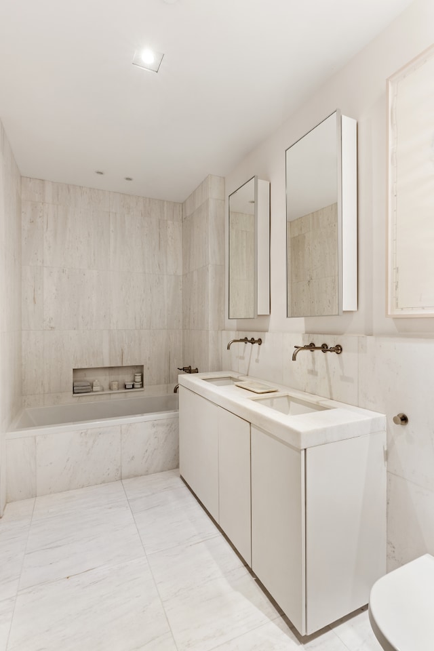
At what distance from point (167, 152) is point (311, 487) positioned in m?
2.50

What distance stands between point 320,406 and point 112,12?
201cm

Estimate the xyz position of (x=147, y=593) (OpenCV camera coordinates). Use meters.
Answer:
(-0.31, 1.19, 1.49)

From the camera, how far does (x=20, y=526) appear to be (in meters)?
2.00

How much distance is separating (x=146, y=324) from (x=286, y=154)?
7.38 ft

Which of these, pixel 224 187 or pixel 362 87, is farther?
pixel 224 187

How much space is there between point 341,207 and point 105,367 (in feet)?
9.09

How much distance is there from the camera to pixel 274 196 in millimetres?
2322

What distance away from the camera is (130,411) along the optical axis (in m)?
3.37

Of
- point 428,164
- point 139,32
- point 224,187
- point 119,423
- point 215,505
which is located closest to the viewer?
point 428,164

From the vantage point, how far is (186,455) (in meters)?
2.40

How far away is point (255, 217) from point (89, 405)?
91.1 inches

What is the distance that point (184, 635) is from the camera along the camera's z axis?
4.21 feet

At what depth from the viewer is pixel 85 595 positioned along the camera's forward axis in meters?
1.49

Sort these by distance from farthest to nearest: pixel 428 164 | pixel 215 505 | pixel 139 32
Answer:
pixel 215 505 → pixel 139 32 → pixel 428 164

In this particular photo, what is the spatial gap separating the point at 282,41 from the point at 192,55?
0.44m

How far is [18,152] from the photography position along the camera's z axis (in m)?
2.64

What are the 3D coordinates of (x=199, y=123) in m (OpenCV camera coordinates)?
(-0.12, -1.35, 2.23)

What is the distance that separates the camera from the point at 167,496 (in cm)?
233

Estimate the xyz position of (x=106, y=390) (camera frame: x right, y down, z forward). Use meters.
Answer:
(-1.15, 0.67, 3.48)

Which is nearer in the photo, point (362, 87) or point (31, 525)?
point (362, 87)

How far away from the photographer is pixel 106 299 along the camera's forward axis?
3.47 metres

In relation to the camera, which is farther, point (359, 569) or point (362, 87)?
point (362, 87)
